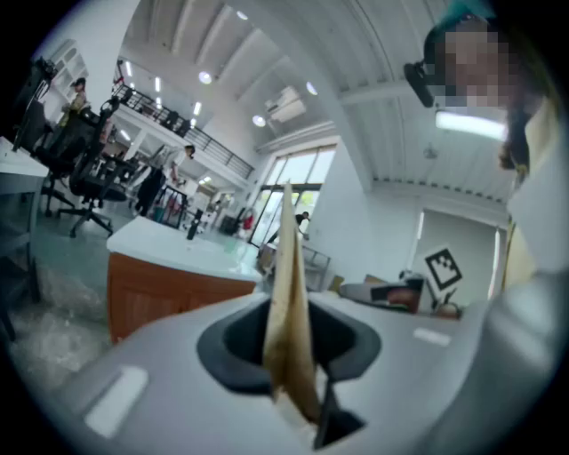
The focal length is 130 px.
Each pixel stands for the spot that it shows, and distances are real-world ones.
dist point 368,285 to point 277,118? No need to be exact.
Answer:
21 feet.
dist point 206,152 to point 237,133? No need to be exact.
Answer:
6 feet.
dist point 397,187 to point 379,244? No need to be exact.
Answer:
4 feet.
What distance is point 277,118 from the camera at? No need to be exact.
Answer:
15 feet.
